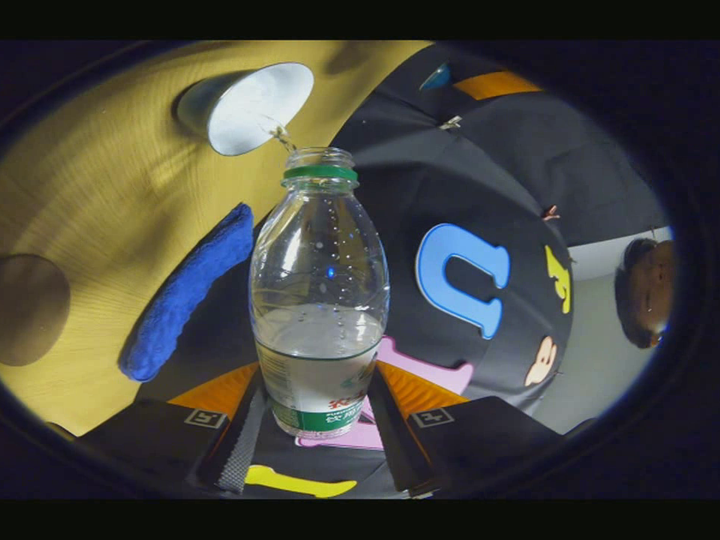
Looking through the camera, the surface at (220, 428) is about 5cm away.
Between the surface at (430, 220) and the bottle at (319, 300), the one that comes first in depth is the bottle at (319, 300).
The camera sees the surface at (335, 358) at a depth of 9cm.
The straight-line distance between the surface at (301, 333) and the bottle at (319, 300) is 2cm.
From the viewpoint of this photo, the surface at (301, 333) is 9cm away.
